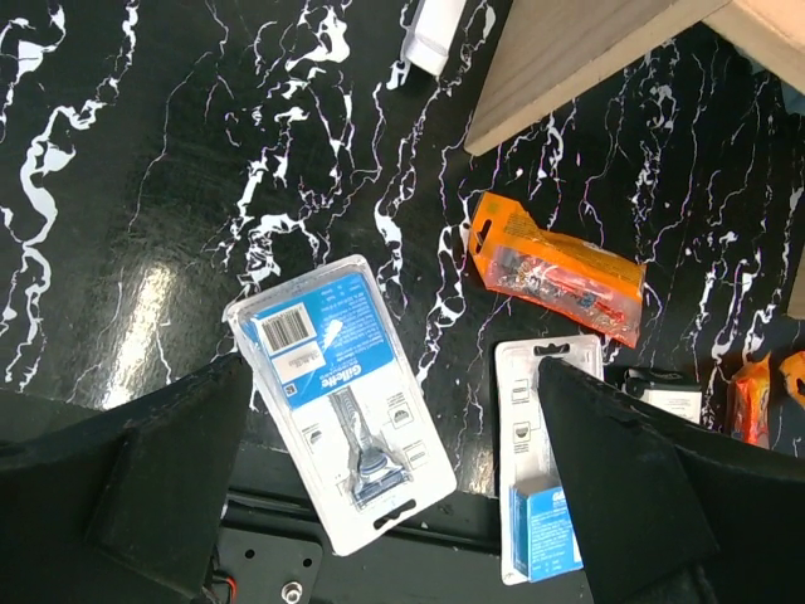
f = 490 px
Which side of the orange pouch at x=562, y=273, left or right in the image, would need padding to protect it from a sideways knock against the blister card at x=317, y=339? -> left
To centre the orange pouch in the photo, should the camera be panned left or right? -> right
